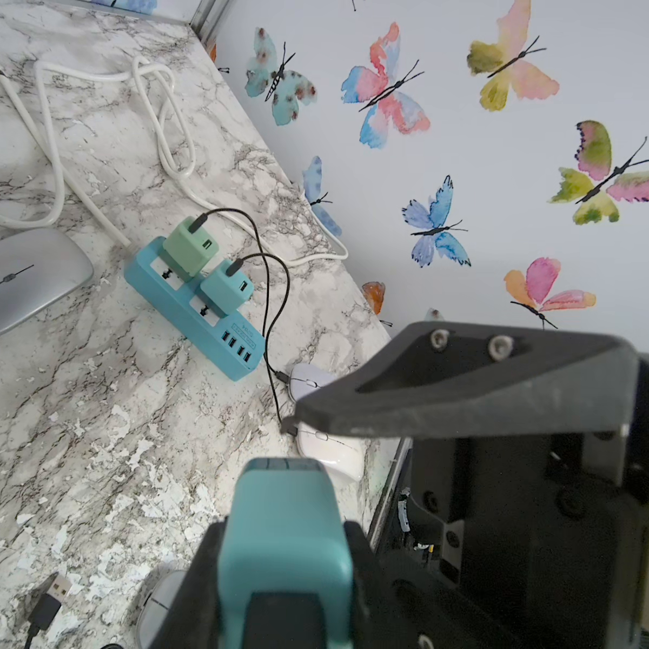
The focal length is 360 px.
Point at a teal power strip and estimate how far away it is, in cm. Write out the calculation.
Location: (227, 339)
Opposite edges: (138, 252), (256, 366)
Span in the image = √((256 − 138)² + (366 − 252)²) = 164 px
True span ≈ 15.9 cm
Distance from the camera = focal length × true span ÷ span in the image = 360 × 15.9 ÷ 164 = 34.9 cm
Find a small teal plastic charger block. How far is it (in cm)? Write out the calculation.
Location: (227, 291)
Opposite edges: (211, 304), (243, 273)
Span in the image = √((243 − 211)² + (304 − 273)²) = 45 px
True span ≈ 4.4 cm
Distance from the camera = focal length × true span ÷ span in the image = 360 × 4.4 ÷ 45 = 35.2 cm
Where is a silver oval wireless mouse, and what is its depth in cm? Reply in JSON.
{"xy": [28, 269], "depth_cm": 28.4}
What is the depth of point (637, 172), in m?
0.477
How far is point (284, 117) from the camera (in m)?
0.676
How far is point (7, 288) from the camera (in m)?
0.270
